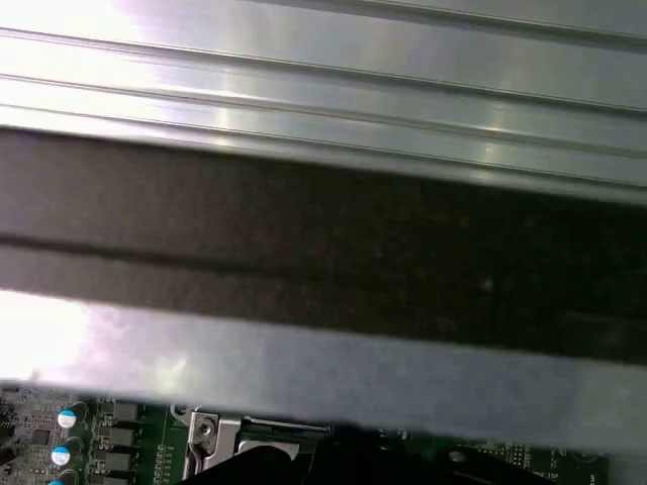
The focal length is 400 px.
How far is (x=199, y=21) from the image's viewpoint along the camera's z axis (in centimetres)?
19.3

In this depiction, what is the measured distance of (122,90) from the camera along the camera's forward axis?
19.5cm

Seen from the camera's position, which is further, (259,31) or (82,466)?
(259,31)

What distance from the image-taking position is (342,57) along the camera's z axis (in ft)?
0.63

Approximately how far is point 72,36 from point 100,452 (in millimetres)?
195

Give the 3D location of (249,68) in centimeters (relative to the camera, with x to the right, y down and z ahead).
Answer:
(-3.5, -8.8, 19.4)

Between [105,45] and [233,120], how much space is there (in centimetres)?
7.3

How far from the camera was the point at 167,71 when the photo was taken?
7.64 inches

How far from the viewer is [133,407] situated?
0.545 feet

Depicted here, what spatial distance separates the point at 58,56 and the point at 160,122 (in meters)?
0.06

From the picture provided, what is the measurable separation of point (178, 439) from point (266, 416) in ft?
0.13

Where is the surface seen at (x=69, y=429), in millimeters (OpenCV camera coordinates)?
(-109, 78, 170)

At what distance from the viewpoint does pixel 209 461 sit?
6.49 inches

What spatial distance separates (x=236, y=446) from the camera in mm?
166

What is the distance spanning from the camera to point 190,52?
193mm

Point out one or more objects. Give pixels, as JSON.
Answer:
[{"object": "case wall", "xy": [325, 254]}]

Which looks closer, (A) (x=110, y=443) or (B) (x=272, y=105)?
(A) (x=110, y=443)
